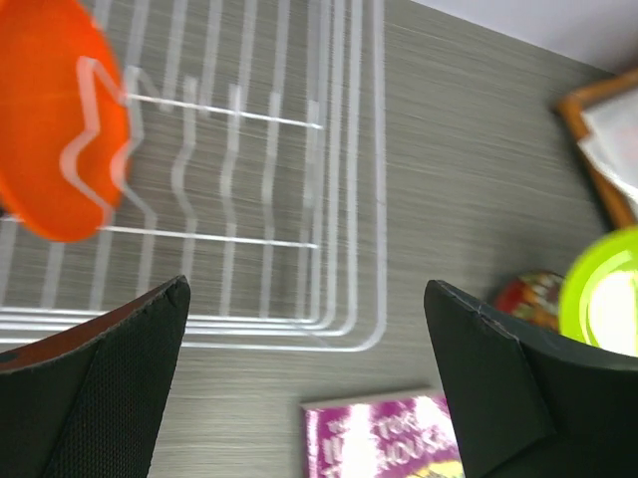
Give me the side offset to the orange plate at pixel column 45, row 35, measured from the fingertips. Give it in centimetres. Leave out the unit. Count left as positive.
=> 16.1
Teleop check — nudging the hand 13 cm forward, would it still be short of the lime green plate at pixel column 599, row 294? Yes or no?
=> no
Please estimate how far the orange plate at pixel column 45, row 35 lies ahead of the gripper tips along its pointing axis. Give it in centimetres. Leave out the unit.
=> 16.6
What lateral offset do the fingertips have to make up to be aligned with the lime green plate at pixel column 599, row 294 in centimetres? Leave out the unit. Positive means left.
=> -22.9
